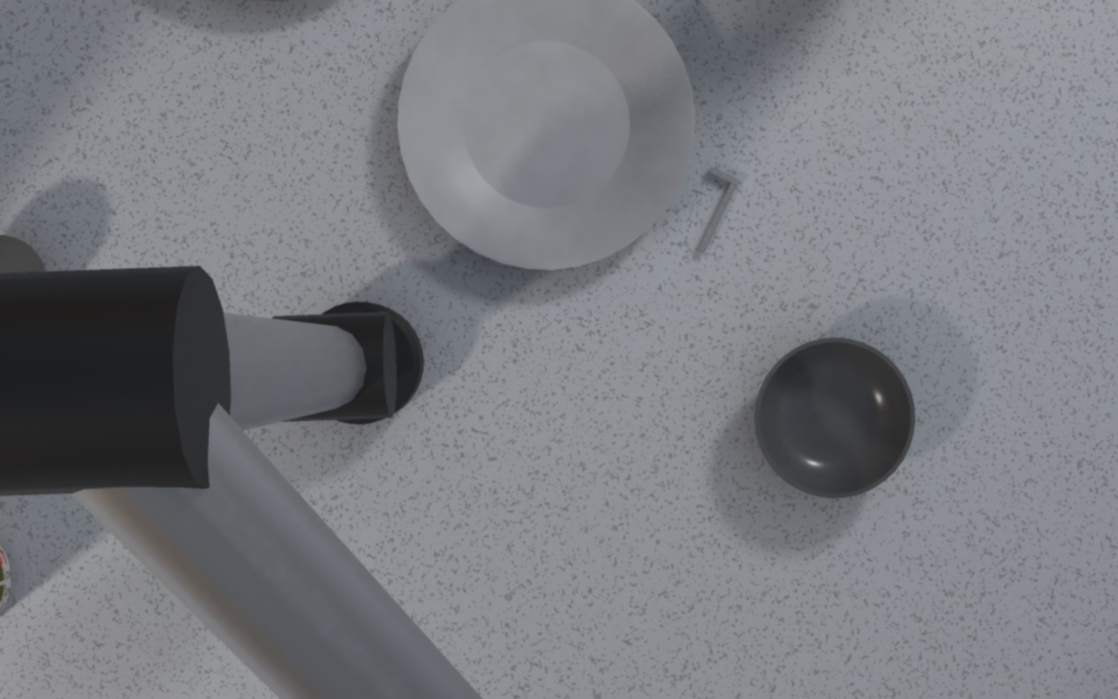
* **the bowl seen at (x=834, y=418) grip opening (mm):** 105
